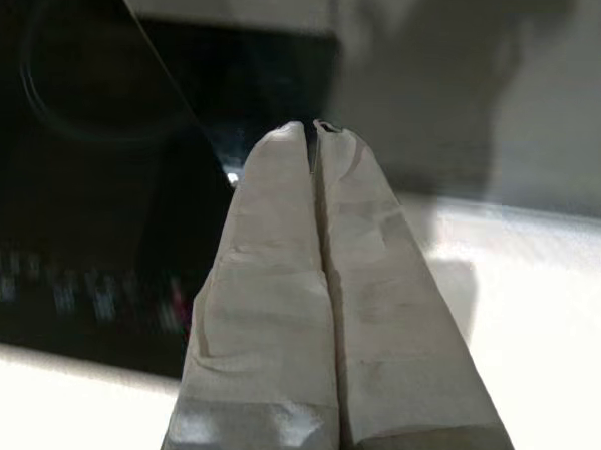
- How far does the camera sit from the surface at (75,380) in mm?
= 413
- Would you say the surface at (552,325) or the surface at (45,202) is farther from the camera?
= surface at (45,202)
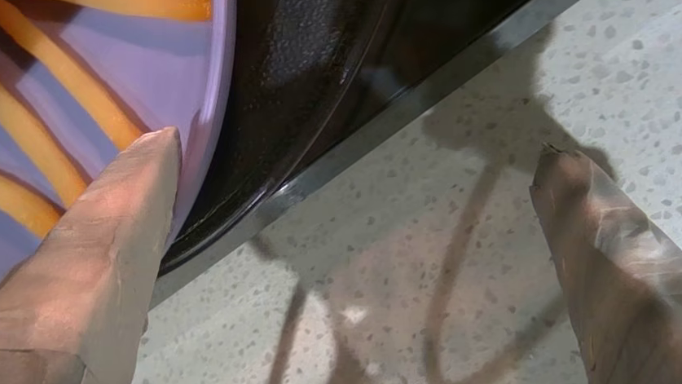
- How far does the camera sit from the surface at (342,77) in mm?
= 141
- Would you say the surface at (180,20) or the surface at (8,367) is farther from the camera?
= surface at (180,20)
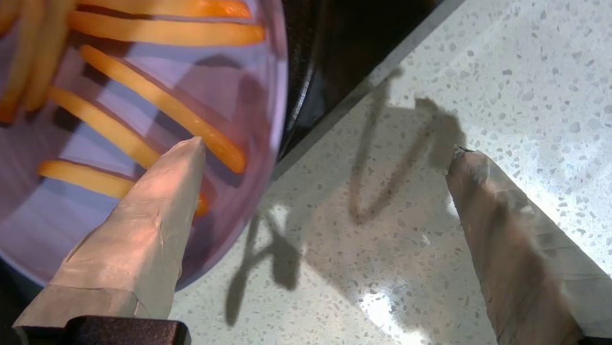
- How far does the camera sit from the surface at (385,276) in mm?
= 200
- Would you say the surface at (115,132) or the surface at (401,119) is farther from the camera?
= surface at (401,119)
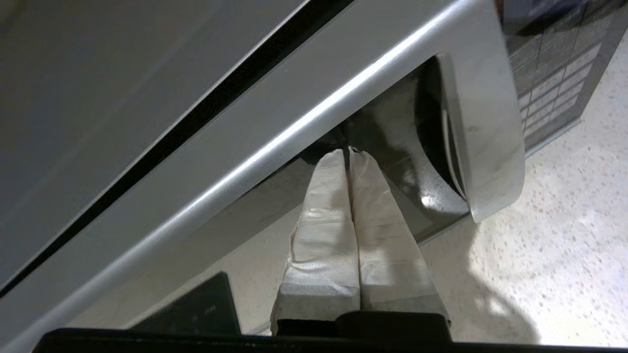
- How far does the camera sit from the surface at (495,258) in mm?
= 302
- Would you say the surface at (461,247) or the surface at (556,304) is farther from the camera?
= surface at (461,247)
